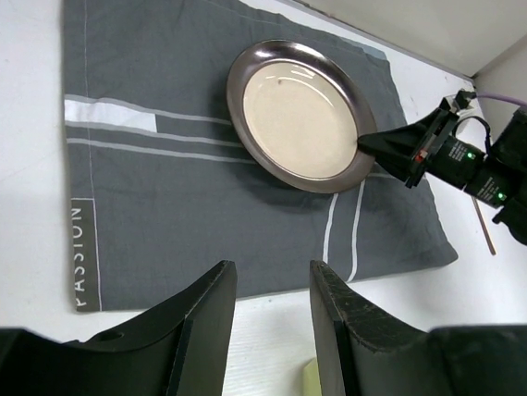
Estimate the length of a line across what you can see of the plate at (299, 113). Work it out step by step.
True span ≈ 22.1 cm
Opposite edges: (239, 55), (362, 178)
Apparent span = √((362 - 239)² + (178 - 55)²) = 174 px
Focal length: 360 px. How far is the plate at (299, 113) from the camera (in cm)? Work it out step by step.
Distance = focal length × true span / apparent span = 360 × 22.1 / 174 = 45.7 cm
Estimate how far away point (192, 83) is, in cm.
43.4
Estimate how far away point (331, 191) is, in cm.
45.1
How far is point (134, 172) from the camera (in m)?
0.362
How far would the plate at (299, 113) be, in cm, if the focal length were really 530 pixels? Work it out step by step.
Distance = focal length × true span / apparent span = 530 × 22.1 / 174 = 67.3 cm
